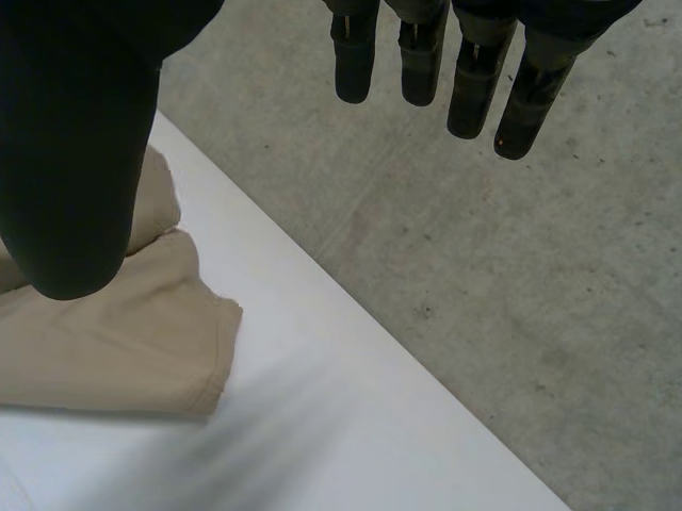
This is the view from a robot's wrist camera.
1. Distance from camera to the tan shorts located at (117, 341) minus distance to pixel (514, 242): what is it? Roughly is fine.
Around -29 cm
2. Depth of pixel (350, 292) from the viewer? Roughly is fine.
Around 75 cm
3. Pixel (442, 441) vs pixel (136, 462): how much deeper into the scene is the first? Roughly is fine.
Around 27 cm
